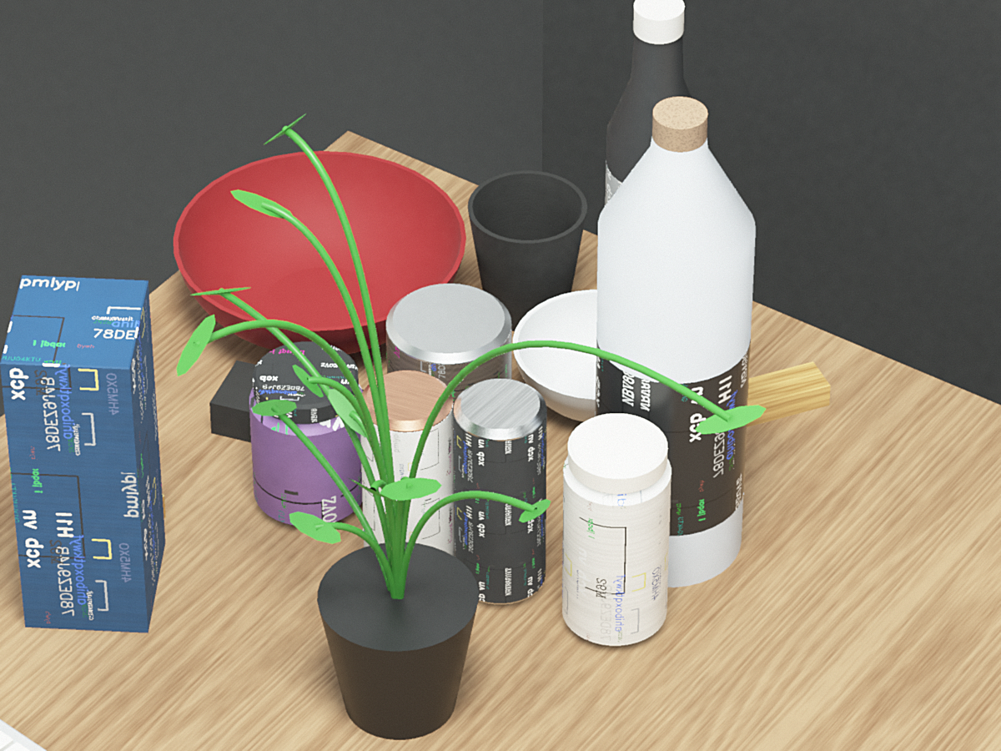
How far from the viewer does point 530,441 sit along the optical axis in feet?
8.154

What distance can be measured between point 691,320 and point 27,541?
15.73 inches

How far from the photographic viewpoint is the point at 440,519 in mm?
2535

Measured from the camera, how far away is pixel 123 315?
245.2 cm

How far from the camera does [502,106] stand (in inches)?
159.89

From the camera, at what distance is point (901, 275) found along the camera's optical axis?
3.046 m

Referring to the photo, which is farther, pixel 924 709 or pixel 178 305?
pixel 178 305

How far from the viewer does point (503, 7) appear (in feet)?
13.728

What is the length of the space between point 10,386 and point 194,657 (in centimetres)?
20.7

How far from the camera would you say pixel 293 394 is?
8.398 feet

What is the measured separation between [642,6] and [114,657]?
500 mm

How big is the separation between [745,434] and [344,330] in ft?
0.904

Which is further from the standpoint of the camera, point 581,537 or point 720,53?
point 720,53

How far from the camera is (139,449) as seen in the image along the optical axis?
247.2 centimetres

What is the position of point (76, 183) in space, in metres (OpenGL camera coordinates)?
(-0.383, 0.173, -3.970)

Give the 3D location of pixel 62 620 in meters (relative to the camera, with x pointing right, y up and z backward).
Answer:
(-0.253, -0.141, -2.541)

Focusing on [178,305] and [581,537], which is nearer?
[581,537]

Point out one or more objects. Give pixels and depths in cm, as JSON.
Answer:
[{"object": "bottle", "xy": [681, 326], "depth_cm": 244.9}, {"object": "cup", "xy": [526, 238], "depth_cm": 277.6}]
